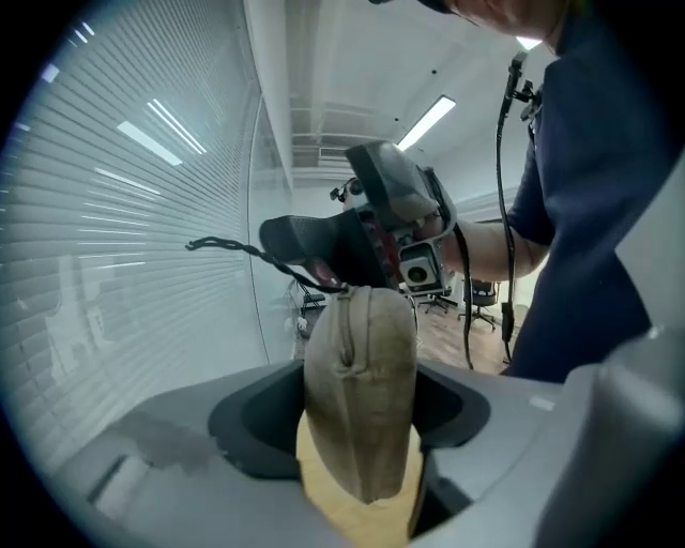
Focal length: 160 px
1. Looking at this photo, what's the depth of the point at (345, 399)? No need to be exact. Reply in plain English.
It's 80 millimetres away.
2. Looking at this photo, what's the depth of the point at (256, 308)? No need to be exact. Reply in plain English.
It's 881 millimetres away.
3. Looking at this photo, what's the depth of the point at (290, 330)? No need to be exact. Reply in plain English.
It's 1897 millimetres away.
